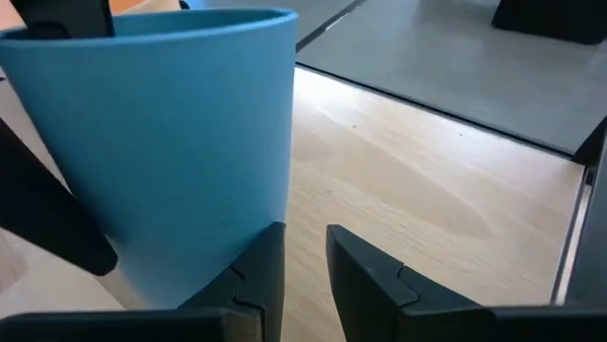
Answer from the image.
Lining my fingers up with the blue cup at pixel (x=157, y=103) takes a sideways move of 3.6cm left.
